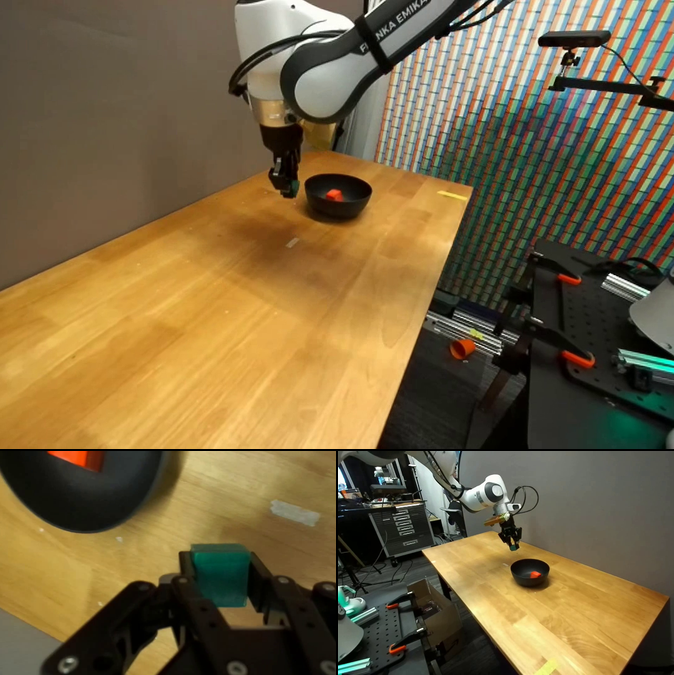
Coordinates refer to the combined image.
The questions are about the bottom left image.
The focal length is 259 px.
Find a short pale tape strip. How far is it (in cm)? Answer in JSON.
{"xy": [295, 513], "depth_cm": 22.9}
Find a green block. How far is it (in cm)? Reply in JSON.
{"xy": [223, 577], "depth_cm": 15.2}
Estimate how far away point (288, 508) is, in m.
0.230
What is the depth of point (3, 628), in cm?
37.5
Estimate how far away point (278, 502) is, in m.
0.231
